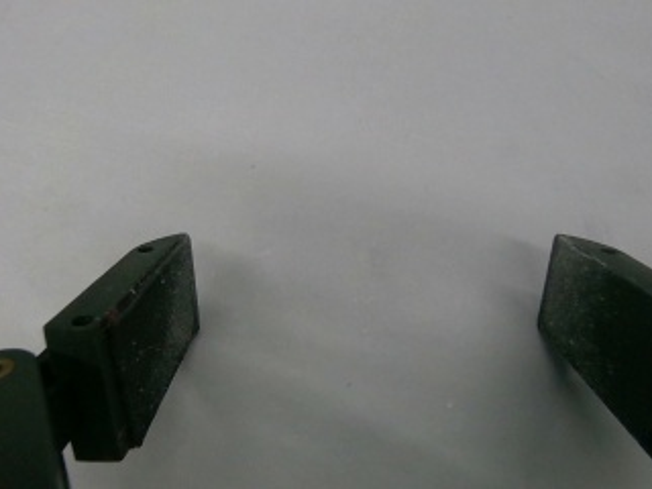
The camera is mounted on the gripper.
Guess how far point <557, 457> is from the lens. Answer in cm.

Roughly 8.9 cm.

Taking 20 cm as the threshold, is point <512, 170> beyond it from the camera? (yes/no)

No.

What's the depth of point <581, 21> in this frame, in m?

Roughly 0.147 m.

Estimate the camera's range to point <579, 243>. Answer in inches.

Roughly 3.3 in.

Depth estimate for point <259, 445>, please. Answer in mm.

Roughly 91 mm.

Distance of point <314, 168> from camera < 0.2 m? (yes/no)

Yes.

